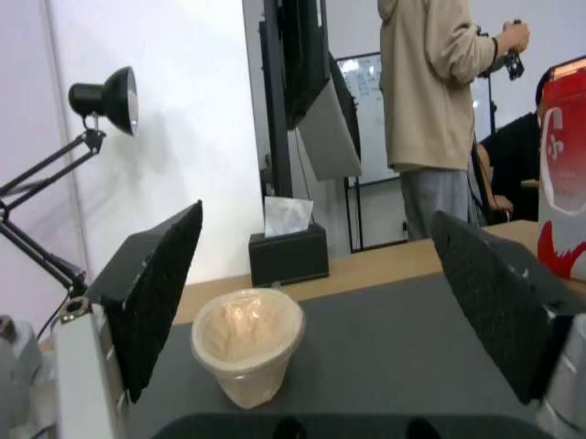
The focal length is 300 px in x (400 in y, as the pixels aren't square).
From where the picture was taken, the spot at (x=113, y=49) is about 33.0 inches away.
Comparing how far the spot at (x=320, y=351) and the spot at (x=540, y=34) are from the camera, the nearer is the spot at (x=320, y=351).
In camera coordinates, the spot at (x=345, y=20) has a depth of 119.4 inches.
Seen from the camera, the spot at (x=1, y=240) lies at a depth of 32.0 inches.
